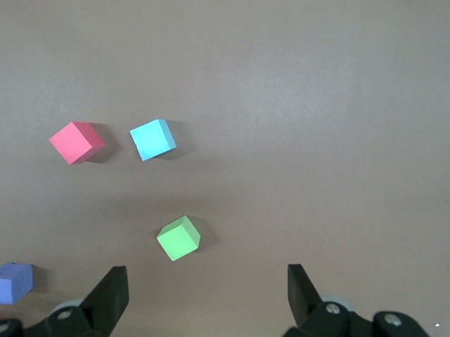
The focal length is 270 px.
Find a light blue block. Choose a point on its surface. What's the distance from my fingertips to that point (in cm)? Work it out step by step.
Where the fingertips would meet: pixel (208, 268), depth ≈ 16.4 cm
Light blue block: pixel (152, 138), depth ≈ 50.2 cm
Ahead = object depth − fingertip depth = 50.2 − 16.4 = 33.8 cm
Right of the fingertips ≈ -12.7 cm
Down from the fingertips ≈ -11.7 cm
Distance = √(ahead² + right² + down²) = √(33.8² + (-12.7)² + (-11.7)²) = 38.0 cm
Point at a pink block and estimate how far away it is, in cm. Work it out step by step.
Position in the image: (77, 142)
Edges: (61, 154), (93, 130)
Apparent size = √((93 − 61)² + (154 − 130)²) = 40 px
Real size ≈ 7.5 cm
Distance = focal length × real size ÷ apparent size = 270 × 7.5 ÷ 40 = 50.6 cm
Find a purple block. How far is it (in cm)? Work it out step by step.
Position in the image: (16, 275)
Edges: (16, 263), (16, 301)
Apparent size = 301 − 263 = 38 px
Real size ≈ 8.0 cm
Distance = focal length × real size ÷ apparent size = 270 × 8.0 ÷ 38 = 56.8 cm
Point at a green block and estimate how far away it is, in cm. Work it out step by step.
Position in the image: (178, 238)
Edges: (163, 247), (195, 228)
Apparent size = √((195 − 163)² + (247 − 228)²) = 37 px
Real size ≈ 7.4 cm
Distance = focal length × real size ÷ apparent size = 270 × 7.4 ÷ 37 = 54.0 cm
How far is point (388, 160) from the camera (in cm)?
56.1
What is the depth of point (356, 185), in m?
0.571
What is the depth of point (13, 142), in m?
0.569
